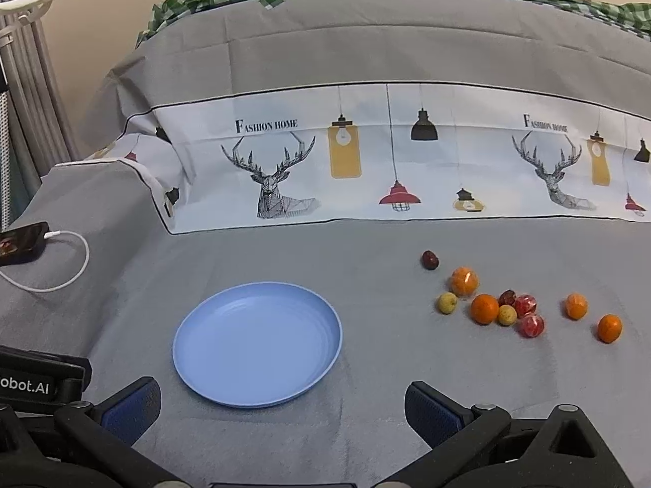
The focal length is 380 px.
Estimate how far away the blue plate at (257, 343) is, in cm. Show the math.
Actual size ≈ 19.6 cm
Edge pixels: (173, 344), (341, 344)
Size in the image = 341 - 173 = 168 px
Distance = focal length × actual size / size in the image = 380 × 19.6 / 168 = 44.3 cm
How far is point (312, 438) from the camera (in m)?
0.34
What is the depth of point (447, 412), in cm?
9.9
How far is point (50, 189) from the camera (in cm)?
55.7
